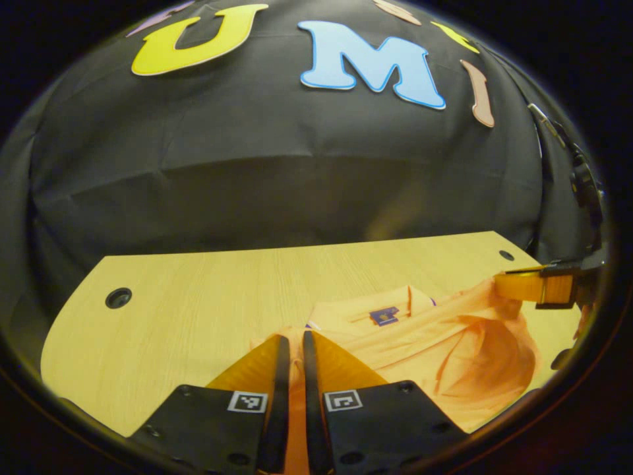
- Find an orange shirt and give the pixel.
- (432, 344)
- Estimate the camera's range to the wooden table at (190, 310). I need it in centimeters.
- 23.8 cm
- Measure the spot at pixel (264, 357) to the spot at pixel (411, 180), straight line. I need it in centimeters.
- 45.1 cm
